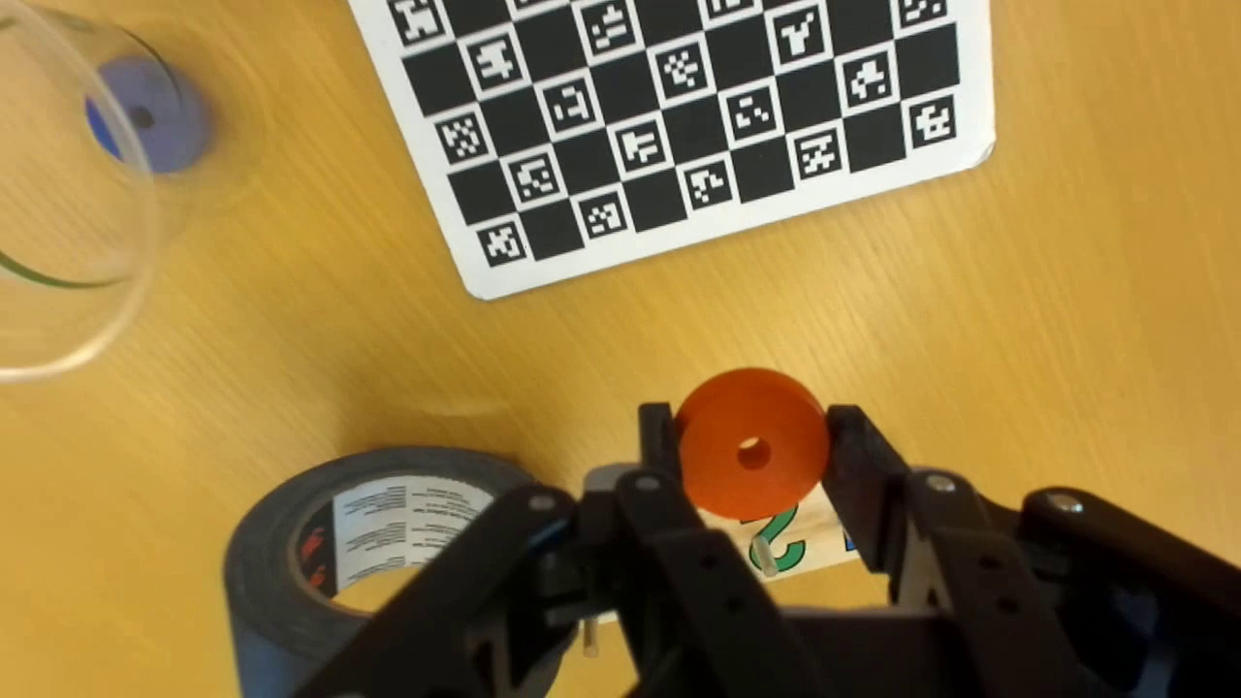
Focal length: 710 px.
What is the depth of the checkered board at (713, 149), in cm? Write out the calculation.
Physical size ≈ 20.7 cm
Endpoints: (409, 149), (990, 149)
Apparent size = 990 - 409 = 581 px
Distance from the camera = focal length * physical size / apparent size = 710 * 20.7 / 581 = 25.3 cm
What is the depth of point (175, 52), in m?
0.24
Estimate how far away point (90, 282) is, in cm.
26.9
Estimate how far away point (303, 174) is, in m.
0.26
